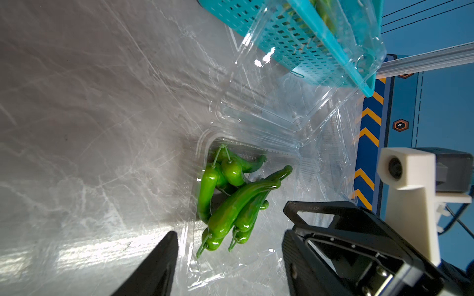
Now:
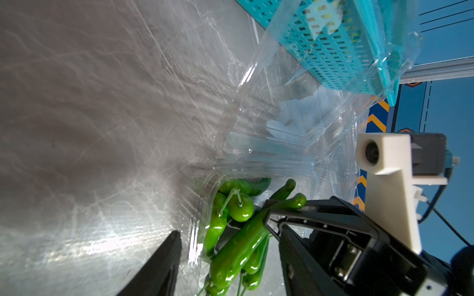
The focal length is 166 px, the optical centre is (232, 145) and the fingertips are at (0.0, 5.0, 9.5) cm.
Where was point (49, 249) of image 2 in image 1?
[66, 220]
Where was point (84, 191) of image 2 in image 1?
[90, 175]
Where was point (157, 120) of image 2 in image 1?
[147, 118]
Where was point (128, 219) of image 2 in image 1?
[127, 199]
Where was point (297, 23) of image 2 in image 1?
[275, 27]
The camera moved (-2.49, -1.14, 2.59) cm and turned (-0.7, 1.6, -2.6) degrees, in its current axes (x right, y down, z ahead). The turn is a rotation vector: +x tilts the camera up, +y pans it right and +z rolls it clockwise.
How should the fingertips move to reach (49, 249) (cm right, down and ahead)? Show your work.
Match in image 1: (66, 220)
Lens distortion: small
Without the rotation = (66, 220) rotated by (0.7, -1.6, 2.6) degrees = (54, 212)
Disparity in y = 212 - 249 = -37 px
Pixels from centre = 212 - 145 = 67 px
Depth = (focal length * move down - pixels from centre * move ahead) / disparity = (166 * (-1.14) - 67 * 2.59) / (-37) = (-189.24 - 173.53) / (-37) = -362.77 / (-37) = 9.8 cm
Right of the camera: about -10.8 cm
Down from the camera: about 5.8 cm
Offset = (right, down, depth) - fingertips = (-10.8, 5.8, 9.8) - (0.0, 5.0, 9.5) = (-10.8, 0.8, 0.3) cm
Between the fingers? no
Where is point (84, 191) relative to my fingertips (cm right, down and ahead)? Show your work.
Match in image 1: (90, 175)
Lens distortion: small
Without the rotation = (90, 175) rotated by (0.7, -1.6, 2.6) degrees = (81, 167)
Disparity in y = 167 - 191 = -24 px
Pixels from centre = 167 - 145 = 22 px
Depth = (focal length * move down - pixels from centre * move ahead) / disparity = (166 * (-1.14) - 22 * 2.59) / (-24) = (-189.24 - 56.98) / (-24) = -246.22 / (-24) = 10.3 cm
Right of the camera: about -9.2 cm
Down from the camera: about 2.6 cm
Offset = (right, down, depth) - fingertips = (-9.2, 2.6, 10.3) - (0.0, 5.0, 9.5) = (-9.2, -2.4, 0.8) cm
Between the fingers? no
